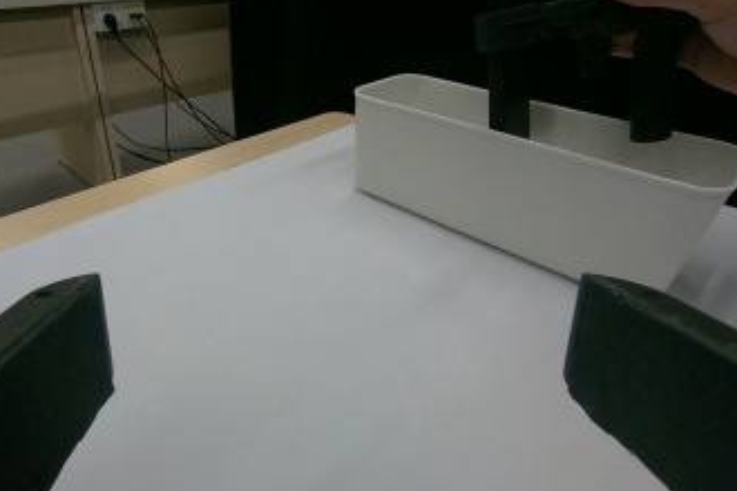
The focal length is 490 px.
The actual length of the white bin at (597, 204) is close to 259 mm.
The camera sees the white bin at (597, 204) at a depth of 318 mm.
